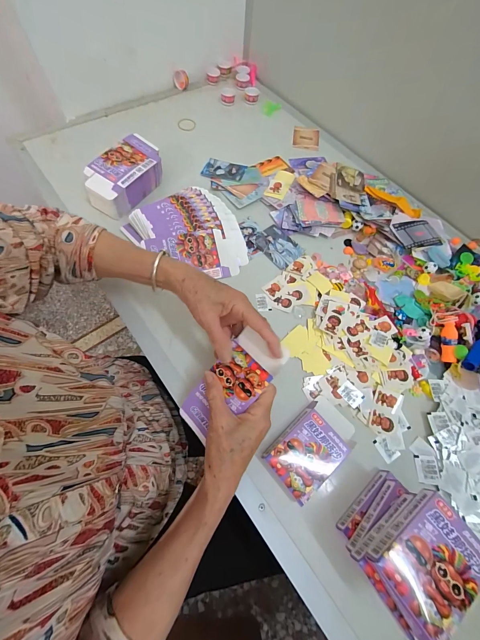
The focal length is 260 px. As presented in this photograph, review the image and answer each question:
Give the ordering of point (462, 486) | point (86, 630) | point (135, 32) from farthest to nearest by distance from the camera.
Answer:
1. point (135, 32)
2. point (462, 486)
3. point (86, 630)

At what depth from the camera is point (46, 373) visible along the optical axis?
21.9 cm

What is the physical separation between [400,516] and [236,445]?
173mm

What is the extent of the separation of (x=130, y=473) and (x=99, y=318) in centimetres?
89.5

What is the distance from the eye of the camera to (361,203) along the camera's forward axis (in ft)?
1.659

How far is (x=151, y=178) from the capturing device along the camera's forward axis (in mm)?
484

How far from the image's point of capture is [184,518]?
0.866ft

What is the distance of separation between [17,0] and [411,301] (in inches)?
37.46

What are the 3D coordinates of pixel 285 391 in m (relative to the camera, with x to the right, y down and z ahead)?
(0.066, 0.104, 0.376)

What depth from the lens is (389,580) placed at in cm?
22.1

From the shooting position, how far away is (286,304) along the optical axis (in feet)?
1.402

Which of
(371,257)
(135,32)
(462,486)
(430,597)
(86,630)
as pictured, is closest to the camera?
(430,597)

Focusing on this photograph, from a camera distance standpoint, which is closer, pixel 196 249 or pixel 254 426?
pixel 254 426

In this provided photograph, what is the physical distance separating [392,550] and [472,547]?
2.88 inches

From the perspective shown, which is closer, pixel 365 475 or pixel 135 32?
pixel 365 475

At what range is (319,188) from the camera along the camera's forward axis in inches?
20.32

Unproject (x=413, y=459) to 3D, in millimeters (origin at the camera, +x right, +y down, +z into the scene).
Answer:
(231, 186, 343)

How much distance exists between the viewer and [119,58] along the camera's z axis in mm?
615

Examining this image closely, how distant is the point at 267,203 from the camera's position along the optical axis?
0.518m

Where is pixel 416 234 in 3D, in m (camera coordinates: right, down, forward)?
(0.338, -0.164, 0.495)

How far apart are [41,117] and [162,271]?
2.403 feet

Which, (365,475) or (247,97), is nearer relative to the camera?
(365,475)

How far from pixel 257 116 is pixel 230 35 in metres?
0.337
